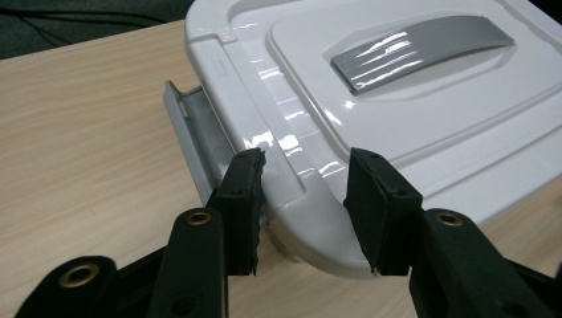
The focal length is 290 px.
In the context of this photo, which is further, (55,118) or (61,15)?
(61,15)

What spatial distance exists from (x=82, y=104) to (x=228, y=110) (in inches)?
8.60

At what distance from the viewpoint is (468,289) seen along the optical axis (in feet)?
0.163

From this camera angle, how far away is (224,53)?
16.4 centimetres

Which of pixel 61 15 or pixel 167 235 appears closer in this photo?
pixel 167 235

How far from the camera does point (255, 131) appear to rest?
12.9cm

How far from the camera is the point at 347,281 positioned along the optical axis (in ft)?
0.724

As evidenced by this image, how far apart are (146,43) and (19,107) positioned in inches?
5.44

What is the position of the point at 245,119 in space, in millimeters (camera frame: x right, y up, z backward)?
(-16, 18, -133)

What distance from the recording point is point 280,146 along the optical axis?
126 millimetres

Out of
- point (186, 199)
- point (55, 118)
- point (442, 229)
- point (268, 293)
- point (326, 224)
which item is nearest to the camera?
point (442, 229)

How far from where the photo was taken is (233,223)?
7.5 centimetres

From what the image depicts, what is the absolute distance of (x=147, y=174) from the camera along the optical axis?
245mm

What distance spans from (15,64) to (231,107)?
29.8cm

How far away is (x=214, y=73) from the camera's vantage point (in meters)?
0.152

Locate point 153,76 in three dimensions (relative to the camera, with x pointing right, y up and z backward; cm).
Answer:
(-13.5, 8.8, -30.2)

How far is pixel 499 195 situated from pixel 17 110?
373 millimetres
